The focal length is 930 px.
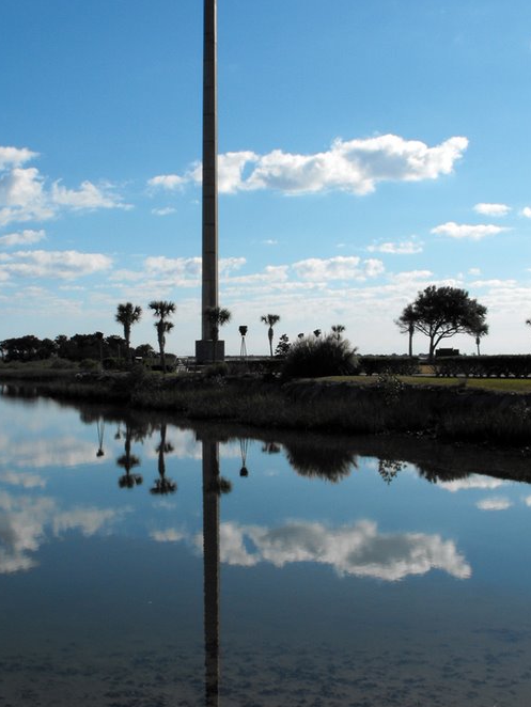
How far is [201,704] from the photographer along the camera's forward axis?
696 centimetres

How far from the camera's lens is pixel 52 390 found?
215 feet

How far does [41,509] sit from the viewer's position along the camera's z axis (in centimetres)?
1622

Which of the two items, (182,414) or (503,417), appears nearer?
(503,417)

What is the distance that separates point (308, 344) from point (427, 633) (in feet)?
118

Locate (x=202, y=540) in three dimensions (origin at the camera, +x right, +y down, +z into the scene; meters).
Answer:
(-0.93, 2.75, 13.69)

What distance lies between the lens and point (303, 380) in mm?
39305

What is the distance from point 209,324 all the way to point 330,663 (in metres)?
48.4

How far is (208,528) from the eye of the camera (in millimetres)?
14788

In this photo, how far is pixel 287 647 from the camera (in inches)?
335

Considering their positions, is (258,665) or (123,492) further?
(123,492)

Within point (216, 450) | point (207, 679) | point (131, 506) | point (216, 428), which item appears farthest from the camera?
point (216, 428)

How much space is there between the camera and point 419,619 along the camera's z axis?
31.1 ft

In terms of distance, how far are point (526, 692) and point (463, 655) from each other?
3.25ft

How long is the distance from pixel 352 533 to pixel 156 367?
5217 cm

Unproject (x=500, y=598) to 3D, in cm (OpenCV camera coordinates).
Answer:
(254, 265, 1032)

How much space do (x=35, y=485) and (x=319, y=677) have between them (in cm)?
1304

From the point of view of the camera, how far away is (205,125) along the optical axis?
2201 inches

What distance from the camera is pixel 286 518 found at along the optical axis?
15.6 m

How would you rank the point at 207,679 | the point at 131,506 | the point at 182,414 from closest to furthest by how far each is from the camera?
the point at 207,679
the point at 131,506
the point at 182,414

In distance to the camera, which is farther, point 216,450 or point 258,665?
point 216,450

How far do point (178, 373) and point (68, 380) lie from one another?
739 inches

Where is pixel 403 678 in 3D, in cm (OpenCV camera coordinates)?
(110, 262, 765)
